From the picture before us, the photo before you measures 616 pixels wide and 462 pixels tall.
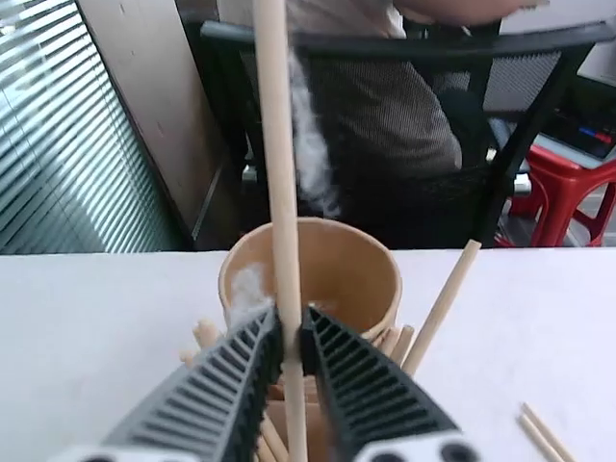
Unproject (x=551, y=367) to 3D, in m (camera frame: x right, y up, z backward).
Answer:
(0.191, -0.099, -0.346)

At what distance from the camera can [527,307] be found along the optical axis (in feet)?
1.283

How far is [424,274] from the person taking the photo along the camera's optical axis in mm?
433

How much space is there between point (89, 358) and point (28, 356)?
68 mm

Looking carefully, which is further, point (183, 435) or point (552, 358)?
point (552, 358)

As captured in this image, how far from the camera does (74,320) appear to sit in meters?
0.451

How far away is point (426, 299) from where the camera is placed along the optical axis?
41.0cm

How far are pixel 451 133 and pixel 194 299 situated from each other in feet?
1.421

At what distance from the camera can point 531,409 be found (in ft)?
1.057

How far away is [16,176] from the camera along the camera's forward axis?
2.426 feet

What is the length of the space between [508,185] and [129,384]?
593mm

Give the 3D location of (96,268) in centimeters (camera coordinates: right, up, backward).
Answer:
(-24.6, -3.0, -50.4)

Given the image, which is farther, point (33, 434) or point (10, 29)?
point (10, 29)

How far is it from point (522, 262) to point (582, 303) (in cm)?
6.5

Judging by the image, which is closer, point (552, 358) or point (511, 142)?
point (552, 358)

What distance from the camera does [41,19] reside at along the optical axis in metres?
0.784

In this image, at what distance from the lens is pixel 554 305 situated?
389mm
